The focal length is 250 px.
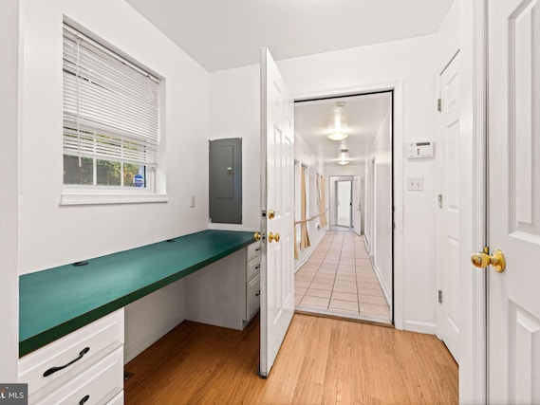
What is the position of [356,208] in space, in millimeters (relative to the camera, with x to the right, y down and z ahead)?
(3194, 209, 9387)

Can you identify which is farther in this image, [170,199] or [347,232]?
[347,232]

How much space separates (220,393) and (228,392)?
4cm

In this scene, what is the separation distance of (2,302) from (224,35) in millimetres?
2315

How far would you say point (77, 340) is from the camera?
0.81m

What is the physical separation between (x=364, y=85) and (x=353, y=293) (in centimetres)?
236

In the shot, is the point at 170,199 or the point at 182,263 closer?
the point at 182,263

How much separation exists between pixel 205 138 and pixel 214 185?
0.51 m

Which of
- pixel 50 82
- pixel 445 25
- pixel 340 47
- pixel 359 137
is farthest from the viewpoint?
pixel 359 137

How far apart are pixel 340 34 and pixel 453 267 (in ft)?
6.72

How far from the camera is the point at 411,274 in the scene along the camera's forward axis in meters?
2.19

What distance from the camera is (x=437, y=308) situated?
2.10 m

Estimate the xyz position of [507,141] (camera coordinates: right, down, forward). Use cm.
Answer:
(73, -19, 79)

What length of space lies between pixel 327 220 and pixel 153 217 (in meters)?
8.16

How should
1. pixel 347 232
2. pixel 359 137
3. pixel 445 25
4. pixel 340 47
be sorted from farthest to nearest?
pixel 347 232 > pixel 359 137 > pixel 340 47 > pixel 445 25

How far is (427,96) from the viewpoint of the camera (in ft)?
7.02

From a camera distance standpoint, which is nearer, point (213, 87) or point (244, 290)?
point (244, 290)

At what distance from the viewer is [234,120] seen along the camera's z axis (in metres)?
2.62

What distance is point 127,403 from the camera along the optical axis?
4.58ft

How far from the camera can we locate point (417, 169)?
2.17 metres

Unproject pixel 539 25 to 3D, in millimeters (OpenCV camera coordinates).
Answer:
(699, -461, 665)

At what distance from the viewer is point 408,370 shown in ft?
5.59

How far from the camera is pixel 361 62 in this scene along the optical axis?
2.31 m
